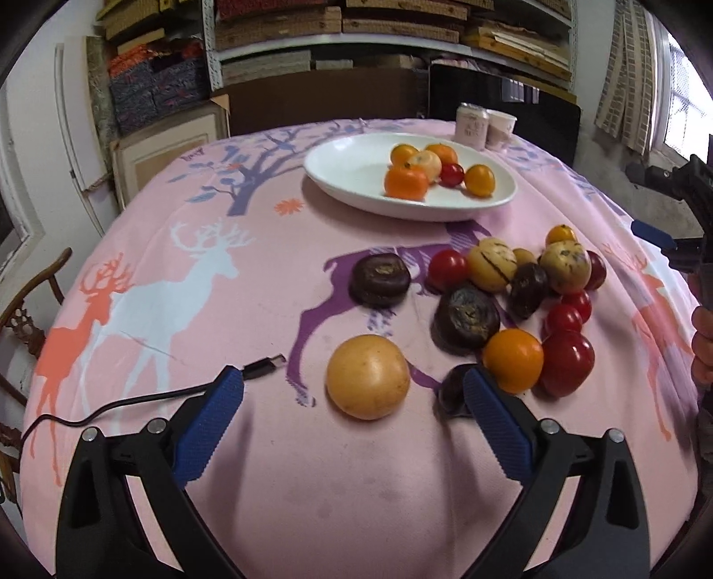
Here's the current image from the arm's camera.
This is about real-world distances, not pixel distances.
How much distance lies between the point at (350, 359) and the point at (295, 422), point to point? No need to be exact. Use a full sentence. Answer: In the real scene, the point at (350, 359) and the point at (295, 422) are separated by 0.05 m, point to point.
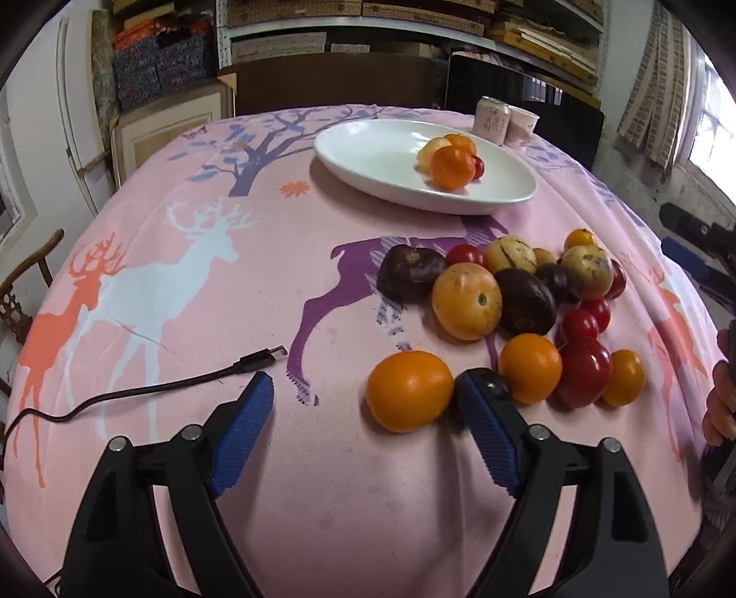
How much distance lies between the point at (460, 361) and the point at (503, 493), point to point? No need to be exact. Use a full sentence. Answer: In the real scene, the point at (460, 361) and the point at (503, 493) are separated by 0.08 m, point to point.
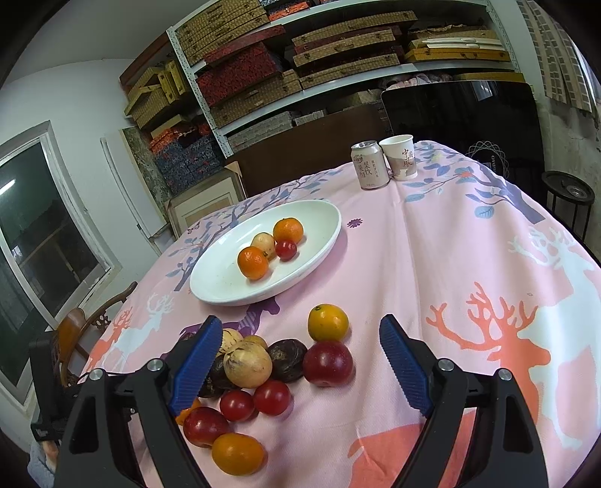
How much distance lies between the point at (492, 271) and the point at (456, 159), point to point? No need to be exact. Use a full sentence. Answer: In the real scene, the point at (492, 271) and the point at (456, 159) are separated by 0.33 m, point to point.
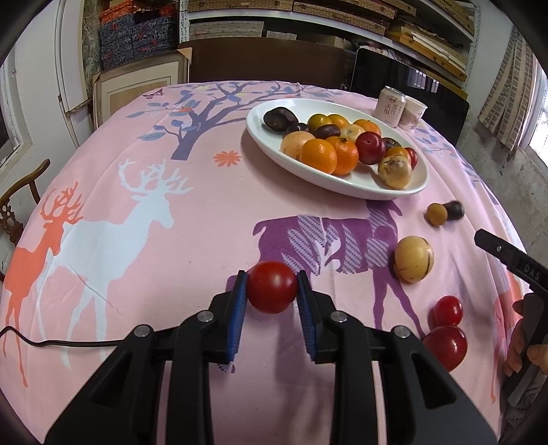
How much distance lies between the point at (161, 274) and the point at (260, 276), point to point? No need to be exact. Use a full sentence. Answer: In the real scene, the point at (161, 274) and the point at (260, 276) are separated by 0.08 m, point to point.
